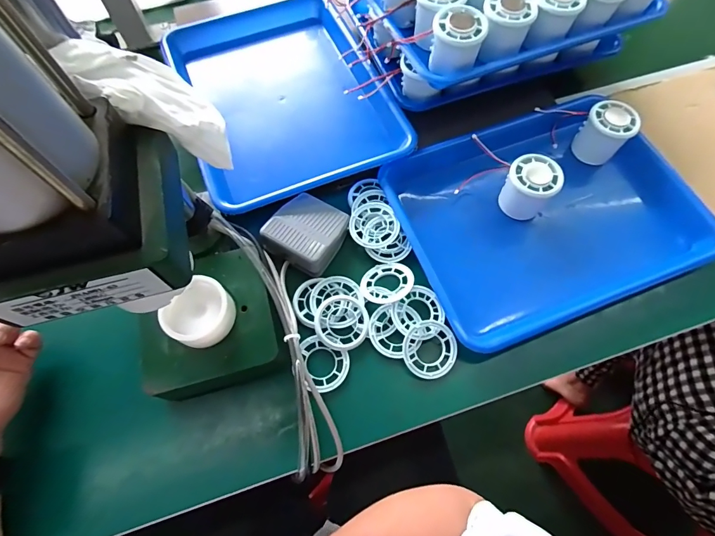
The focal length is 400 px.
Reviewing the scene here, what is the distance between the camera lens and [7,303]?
0.595ft

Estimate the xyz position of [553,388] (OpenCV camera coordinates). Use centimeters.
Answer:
(51.6, 31.8, 104.2)

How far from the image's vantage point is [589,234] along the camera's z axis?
0.474 m

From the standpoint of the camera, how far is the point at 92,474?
0.383 meters

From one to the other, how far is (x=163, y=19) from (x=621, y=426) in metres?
1.145

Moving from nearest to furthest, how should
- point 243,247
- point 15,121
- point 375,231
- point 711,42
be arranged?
point 15,121
point 243,247
point 375,231
point 711,42

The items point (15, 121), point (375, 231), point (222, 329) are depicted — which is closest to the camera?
point (15, 121)

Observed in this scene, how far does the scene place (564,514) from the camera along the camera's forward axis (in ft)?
3.383

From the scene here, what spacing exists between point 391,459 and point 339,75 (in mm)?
561

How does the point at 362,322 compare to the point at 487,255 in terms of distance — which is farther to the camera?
the point at 487,255

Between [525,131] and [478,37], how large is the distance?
0.494 feet

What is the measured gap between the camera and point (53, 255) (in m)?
0.179

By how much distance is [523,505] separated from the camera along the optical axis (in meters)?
1.048

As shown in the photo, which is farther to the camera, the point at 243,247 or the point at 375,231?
the point at 375,231

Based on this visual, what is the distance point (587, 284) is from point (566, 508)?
0.895 meters

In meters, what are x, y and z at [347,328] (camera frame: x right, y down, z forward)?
(-0.010, 0.063, 0.415)

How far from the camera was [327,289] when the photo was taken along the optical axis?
433 mm

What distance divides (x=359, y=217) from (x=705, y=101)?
1.708ft

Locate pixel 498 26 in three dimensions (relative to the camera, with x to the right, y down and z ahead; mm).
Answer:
(154, -263, 432)

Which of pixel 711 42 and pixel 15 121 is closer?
pixel 15 121

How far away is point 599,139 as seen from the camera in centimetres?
49.8

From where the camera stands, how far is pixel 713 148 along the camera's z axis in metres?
0.520

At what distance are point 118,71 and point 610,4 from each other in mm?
521
